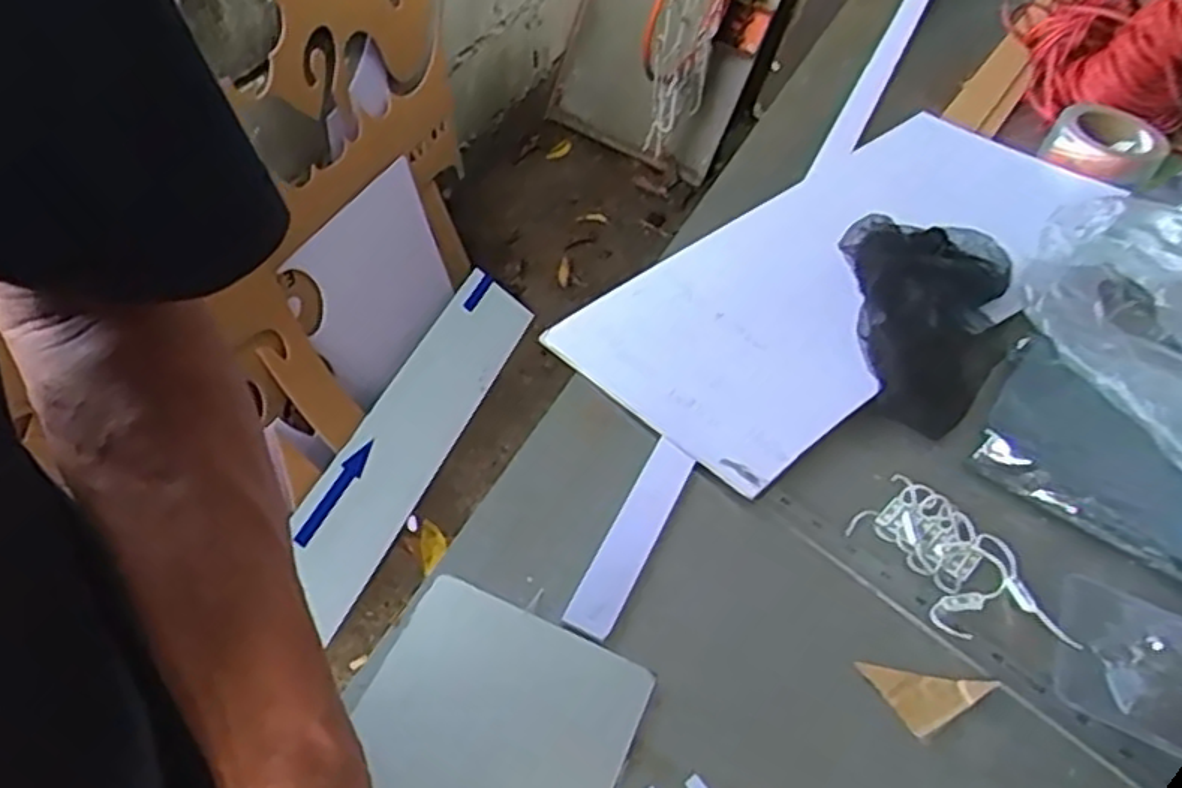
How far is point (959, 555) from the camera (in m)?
0.549
